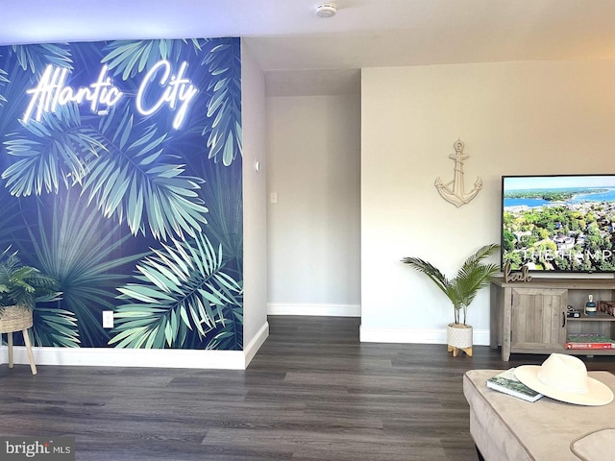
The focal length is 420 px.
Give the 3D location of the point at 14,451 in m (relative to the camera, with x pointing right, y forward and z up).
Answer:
(-1.42, 2.02, -1.08)

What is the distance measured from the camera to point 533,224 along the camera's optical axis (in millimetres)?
3566

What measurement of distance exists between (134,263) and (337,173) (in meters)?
2.52

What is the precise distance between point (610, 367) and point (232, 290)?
9.82ft

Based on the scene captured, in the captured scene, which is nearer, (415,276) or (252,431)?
(252,431)

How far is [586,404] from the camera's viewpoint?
1.48 metres

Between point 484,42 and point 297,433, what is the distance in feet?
10.1

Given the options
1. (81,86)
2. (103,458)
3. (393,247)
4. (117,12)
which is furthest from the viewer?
(393,247)

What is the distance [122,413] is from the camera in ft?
8.08

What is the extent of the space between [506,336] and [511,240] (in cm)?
83

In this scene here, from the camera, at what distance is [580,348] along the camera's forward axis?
11.0 ft

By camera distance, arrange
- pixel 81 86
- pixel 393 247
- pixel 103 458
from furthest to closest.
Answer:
pixel 393 247
pixel 81 86
pixel 103 458

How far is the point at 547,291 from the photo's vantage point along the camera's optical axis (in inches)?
130

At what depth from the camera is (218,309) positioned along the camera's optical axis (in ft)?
10.5

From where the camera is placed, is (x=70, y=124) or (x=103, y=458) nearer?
(x=103, y=458)

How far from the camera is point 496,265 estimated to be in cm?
371

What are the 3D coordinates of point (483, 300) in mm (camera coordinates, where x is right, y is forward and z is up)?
(1607, 3789, -635)

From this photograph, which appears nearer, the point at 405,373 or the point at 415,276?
the point at 405,373

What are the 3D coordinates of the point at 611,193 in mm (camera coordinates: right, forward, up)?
(2549, 3484, 310)

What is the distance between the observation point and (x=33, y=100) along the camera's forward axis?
10.6 ft

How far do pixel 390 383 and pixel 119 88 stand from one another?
2.97m

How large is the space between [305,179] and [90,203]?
237cm

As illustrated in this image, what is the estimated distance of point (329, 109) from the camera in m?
4.79
